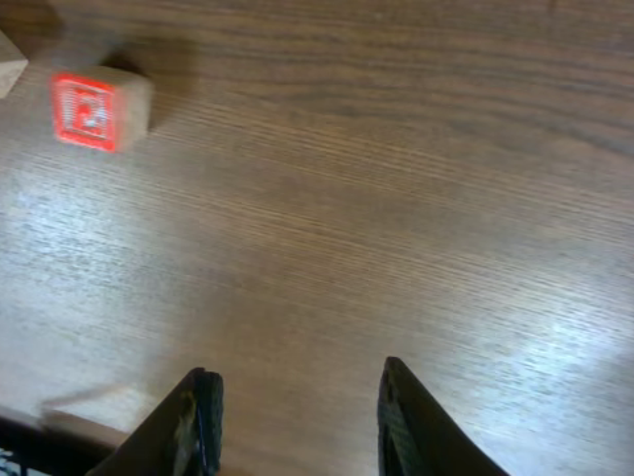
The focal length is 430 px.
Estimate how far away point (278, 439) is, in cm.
30.3
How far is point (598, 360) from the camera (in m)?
0.220
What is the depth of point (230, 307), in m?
0.260
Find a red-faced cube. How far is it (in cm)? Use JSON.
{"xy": [101, 94], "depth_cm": 19.0}
